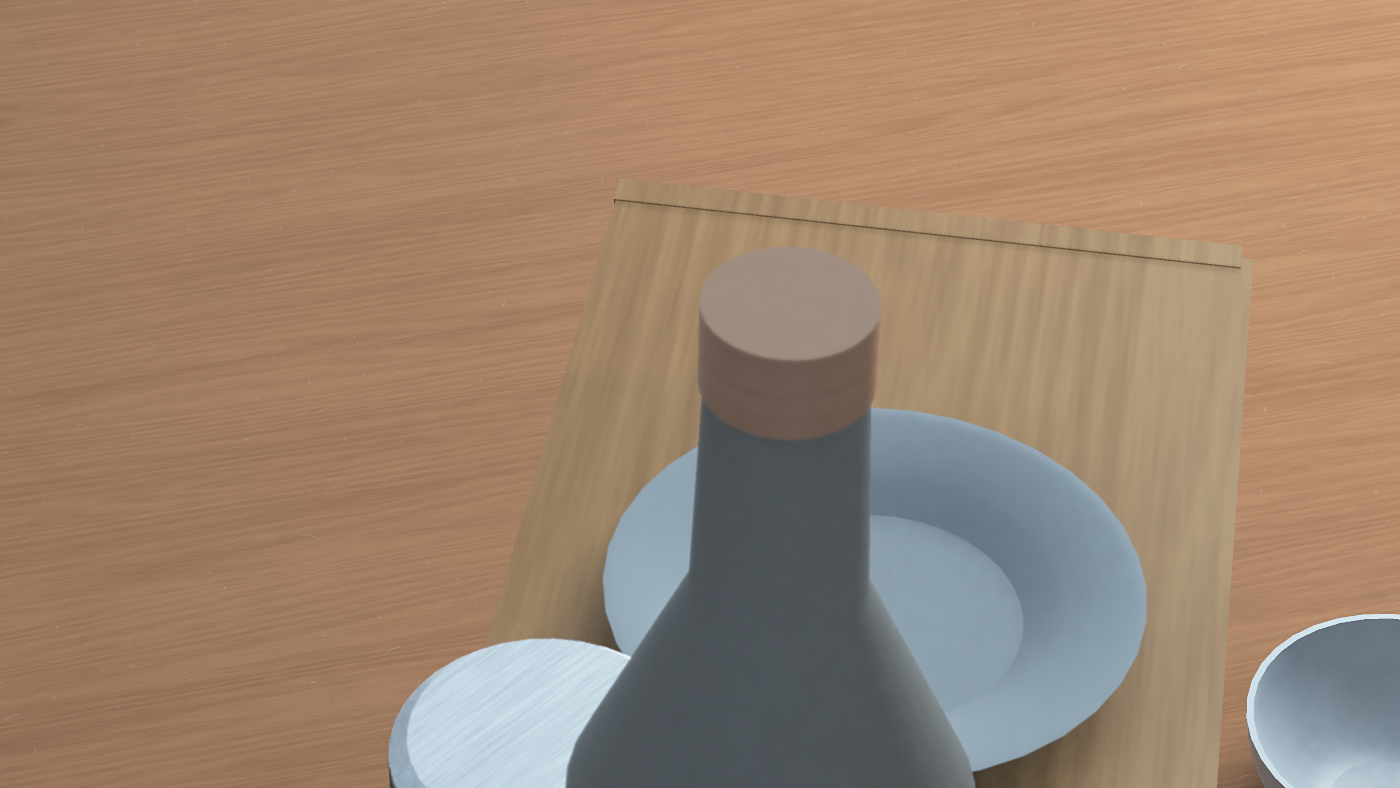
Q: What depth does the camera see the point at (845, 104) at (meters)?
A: 2.01
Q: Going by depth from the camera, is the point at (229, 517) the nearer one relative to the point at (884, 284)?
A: No.
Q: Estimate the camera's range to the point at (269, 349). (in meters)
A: 1.84
